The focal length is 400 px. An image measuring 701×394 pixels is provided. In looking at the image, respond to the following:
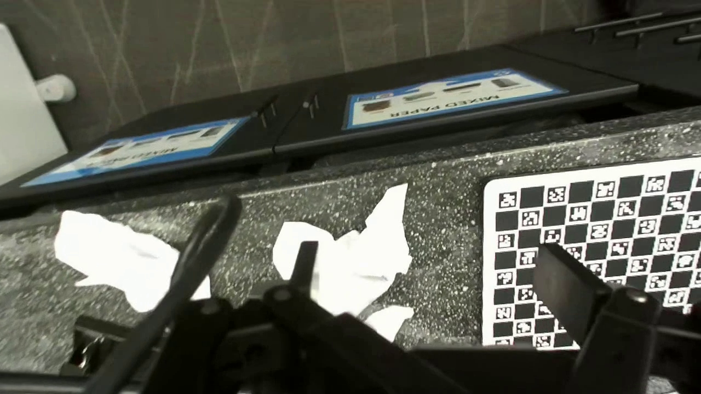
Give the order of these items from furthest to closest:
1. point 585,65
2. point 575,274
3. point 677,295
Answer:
point 585,65 > point 677,295 > point 575,274

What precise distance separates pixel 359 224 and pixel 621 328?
10.91 inches

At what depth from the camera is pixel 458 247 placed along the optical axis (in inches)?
14.69

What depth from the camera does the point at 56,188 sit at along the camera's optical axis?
1.829 ft

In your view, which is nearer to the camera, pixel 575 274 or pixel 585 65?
pixel 575 274

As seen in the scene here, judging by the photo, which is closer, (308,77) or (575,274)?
(575,274)

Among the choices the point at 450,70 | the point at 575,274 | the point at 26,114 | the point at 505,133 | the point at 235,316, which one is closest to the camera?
the point at 235,316

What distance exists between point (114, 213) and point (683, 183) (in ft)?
1.619

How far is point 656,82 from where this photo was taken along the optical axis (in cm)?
47.9

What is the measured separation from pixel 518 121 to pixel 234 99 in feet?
2.428

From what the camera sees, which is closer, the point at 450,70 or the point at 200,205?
the point at 200,205

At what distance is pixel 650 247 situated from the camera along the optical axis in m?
0.356

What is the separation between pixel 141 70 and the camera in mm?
1162

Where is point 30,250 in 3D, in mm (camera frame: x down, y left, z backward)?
(50, 308, -385)

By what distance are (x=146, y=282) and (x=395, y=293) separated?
0.229 m

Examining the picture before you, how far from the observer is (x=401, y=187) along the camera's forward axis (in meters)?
0.342

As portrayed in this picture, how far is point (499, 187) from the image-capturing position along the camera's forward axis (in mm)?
334

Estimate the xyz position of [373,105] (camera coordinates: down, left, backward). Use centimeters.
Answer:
(-14.9, -3.4, -63.8)

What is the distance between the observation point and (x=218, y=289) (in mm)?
399

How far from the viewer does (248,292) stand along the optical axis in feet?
1.309

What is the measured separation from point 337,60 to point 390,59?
152 millimetres

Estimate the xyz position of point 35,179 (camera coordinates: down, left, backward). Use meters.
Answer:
(-0.030, 0.473, -0.600)

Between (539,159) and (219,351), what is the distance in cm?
31.2
